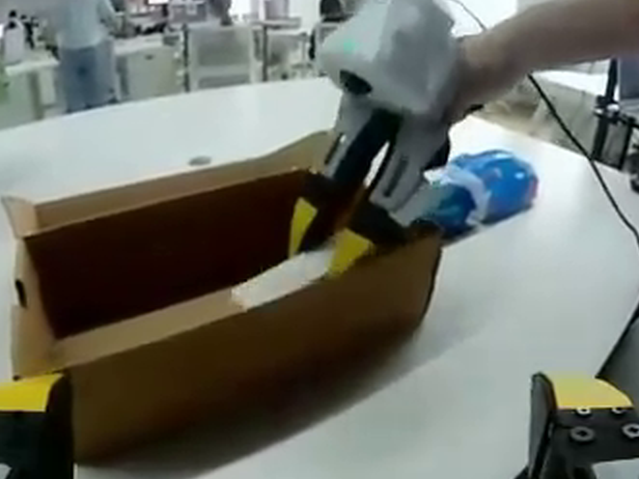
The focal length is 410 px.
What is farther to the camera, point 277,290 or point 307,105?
point 307,105

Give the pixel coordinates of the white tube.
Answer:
[288,279]

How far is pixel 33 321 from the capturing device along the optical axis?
0.216m

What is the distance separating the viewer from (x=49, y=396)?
0.083 m

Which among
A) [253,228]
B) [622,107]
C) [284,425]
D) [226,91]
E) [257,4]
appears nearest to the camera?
[284,425]

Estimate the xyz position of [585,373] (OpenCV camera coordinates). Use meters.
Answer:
(0.220, 0.115, 0.273)

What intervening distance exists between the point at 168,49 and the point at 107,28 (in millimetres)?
627

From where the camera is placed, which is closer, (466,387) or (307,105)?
(466,387)

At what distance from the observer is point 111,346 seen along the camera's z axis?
28.9 cm

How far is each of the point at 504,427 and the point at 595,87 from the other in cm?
254.4

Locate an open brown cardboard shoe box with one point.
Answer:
(221,317)

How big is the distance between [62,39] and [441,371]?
9.590ft

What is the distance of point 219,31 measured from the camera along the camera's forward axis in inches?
105.93

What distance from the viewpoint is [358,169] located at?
28.7cm

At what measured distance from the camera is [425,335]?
0.323 meters

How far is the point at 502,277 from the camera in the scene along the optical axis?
0.390 metres

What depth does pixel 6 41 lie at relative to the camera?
11.733 feet

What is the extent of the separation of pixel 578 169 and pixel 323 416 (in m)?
0.700

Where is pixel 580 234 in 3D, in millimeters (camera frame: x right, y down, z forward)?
(345, 1, 464)
